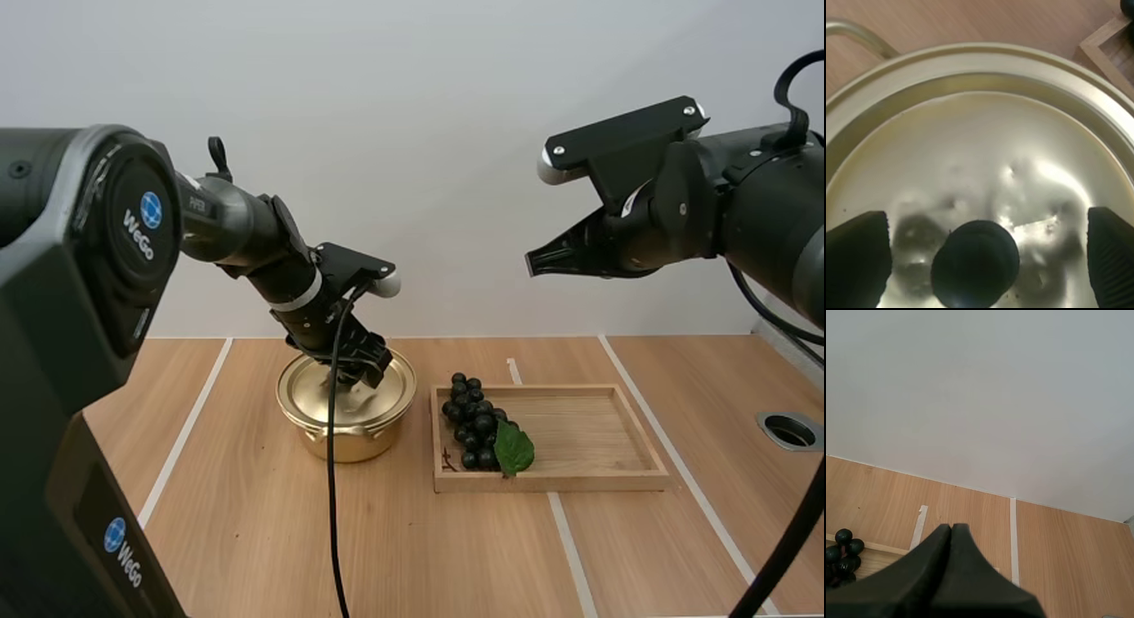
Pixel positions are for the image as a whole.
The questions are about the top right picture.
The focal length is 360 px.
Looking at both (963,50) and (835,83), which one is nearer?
(963,50)

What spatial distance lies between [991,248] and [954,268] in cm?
1.2

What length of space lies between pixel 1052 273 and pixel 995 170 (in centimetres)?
4.4

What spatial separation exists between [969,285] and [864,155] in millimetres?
72

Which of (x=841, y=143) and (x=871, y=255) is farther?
(x=841, y=143)

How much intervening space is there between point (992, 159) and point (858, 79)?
6.1cm

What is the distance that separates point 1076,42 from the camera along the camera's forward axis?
0.717 feet

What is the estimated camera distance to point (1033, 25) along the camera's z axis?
22.3 centimetres

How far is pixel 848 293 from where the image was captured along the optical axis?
0.332 ft

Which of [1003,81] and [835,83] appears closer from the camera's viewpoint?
[1003,81]

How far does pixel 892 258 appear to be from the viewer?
0.138m

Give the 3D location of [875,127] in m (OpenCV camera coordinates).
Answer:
(-0.042, -0.011, 0.151)

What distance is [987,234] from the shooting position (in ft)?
0.372

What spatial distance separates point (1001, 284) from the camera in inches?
4.27

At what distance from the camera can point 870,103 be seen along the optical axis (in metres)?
0.147

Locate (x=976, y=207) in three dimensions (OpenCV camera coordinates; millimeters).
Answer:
(-1, 20, 136)

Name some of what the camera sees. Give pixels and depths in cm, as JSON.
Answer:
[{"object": "black knob", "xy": [974, 265], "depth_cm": 10.8}]

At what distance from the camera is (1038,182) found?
137mm
